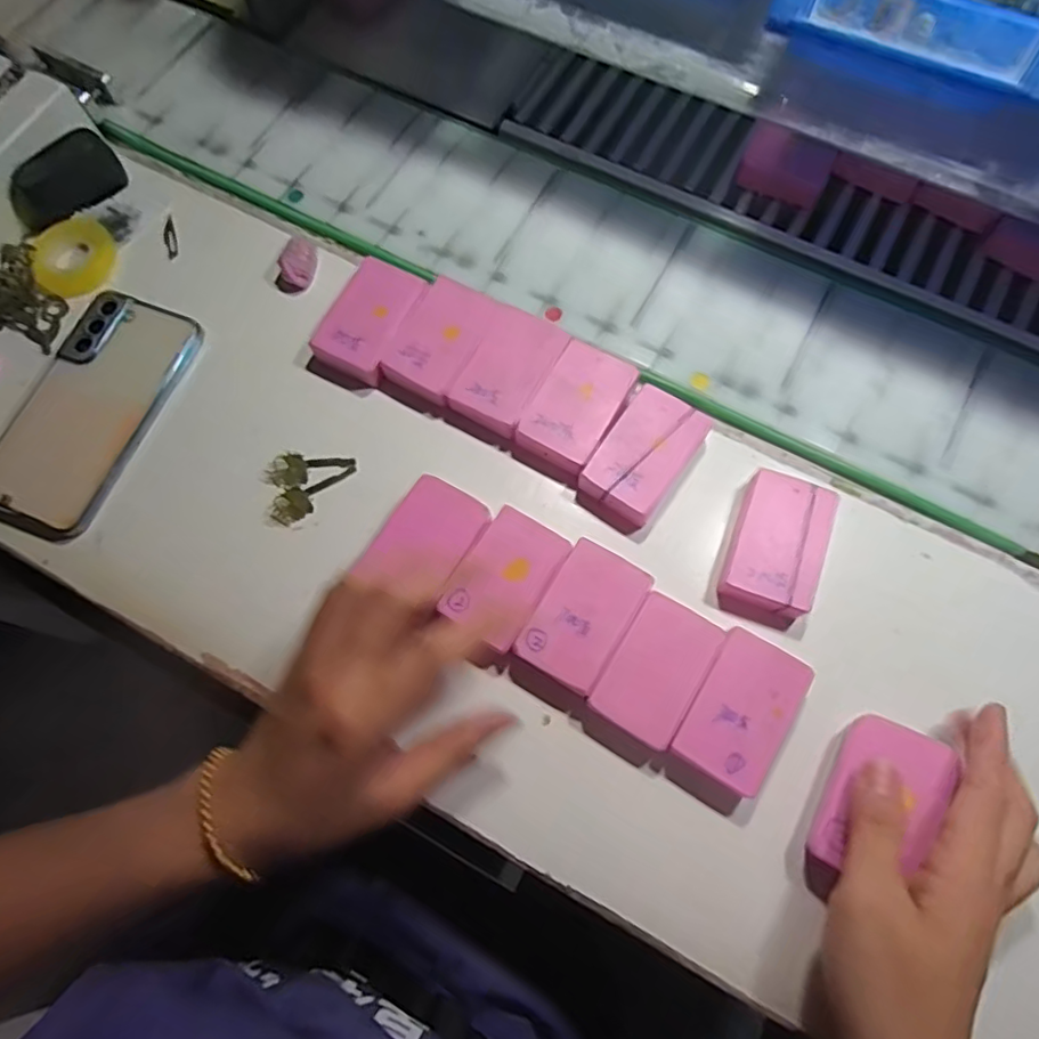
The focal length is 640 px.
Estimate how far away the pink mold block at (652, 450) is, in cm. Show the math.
Endpoints: (683, 401), (604, 520)
Actual size ~ 8.0 cm
Apparent size = sqrt((683 - 604)**2 + (520 - 401)**2) = 143 px
Depth = focal length * actual size / apparent size = 640 * 8.0 / 143 = 35.8 cm
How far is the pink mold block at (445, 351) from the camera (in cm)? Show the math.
Endpoints: (466, 287), (405, 395)
Actual size ~ 7.3 cm
Apparent size = sqrt((466 - 405)**2 + (395 - 287)**2) = 124 px
Depth = focal length * actual size / apparent size = 640 * 7.3 / 124 = 37.7 cm
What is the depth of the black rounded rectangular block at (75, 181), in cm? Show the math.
Endpoints: (11, 206), (115, 152)
Actual size ~ 7.5 cm
Apparent size = sqrt((115 - 11)**2 + (206 - 152)**2) = 117 px
Depth = focal length * actual size / apparent size = 640 * 7.5 / 117 = 41.0 cm
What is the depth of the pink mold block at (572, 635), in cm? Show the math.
Endpoints: (618, 555), (534, 694)
Actual size ~ 8.4 cm
Apparent size = sqrt((618 - 534)**2 + (694 - 555)**2) = 162 px
Depth = focal length * actual size / apparent size = 640 * 8.4 / 162 = 33.2 cm
